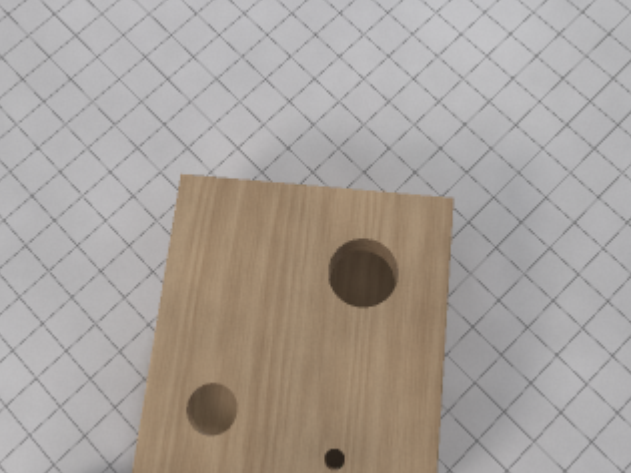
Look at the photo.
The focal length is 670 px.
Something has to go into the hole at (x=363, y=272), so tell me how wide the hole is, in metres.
0.021m
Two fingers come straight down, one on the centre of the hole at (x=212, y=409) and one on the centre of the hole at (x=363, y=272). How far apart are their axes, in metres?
0.058m
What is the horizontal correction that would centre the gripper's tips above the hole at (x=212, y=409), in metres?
0.029m
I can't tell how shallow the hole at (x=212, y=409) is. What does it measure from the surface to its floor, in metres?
0.006m
